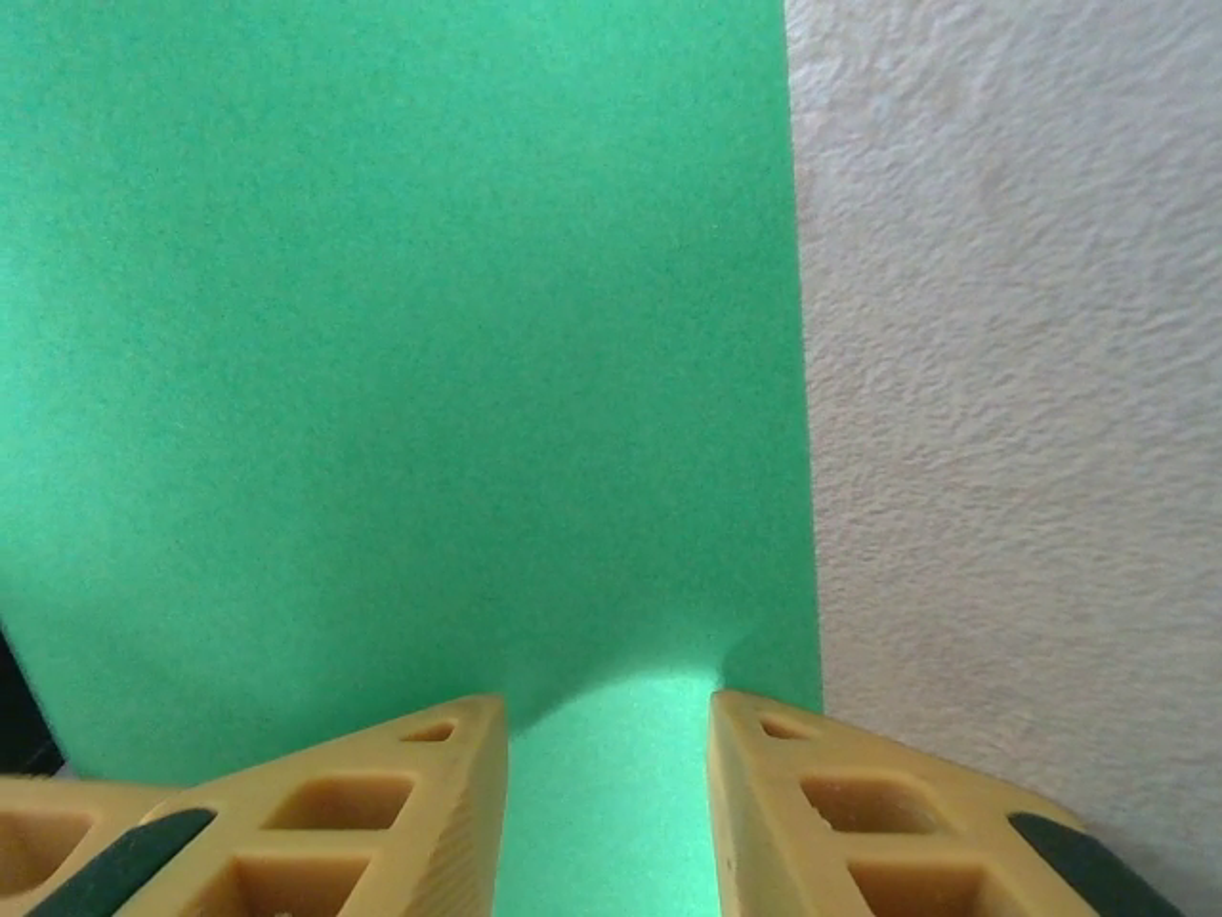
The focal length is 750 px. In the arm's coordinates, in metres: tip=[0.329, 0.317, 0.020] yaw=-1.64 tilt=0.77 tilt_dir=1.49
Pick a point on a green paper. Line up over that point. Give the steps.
Green paper: at (401, 333)
Spot straight below the gripper: (612, 725)
Error right in the image ≈ -0.024 m
Error up in the image ≈ 0.047 m
Image right, in the arm's axes = (cos(yaw), sin(yaw)) = (cos(-1.64), sin(-1.64)) = (-0.069, -0.998)
Image up, in the arm's axes = (-sin(yaw), cos(yaw)) = (0.998, -0.069)
Move = error right * image right + error up * image up = -0.024 * (-0.069, -0.998) + 0.047 * (0.998, -0.069) = (0.049, 0.021) m
New position = tip + move = (0.329, 0.317) + (0.049, 0.021) = (0.378, 0.338) m
Distance to move = sqrt(0.049^2 + 0.021^2) = 0.053 m
Lined up before moving (within 0.02 m)? 0.053 >= 0.02, so no
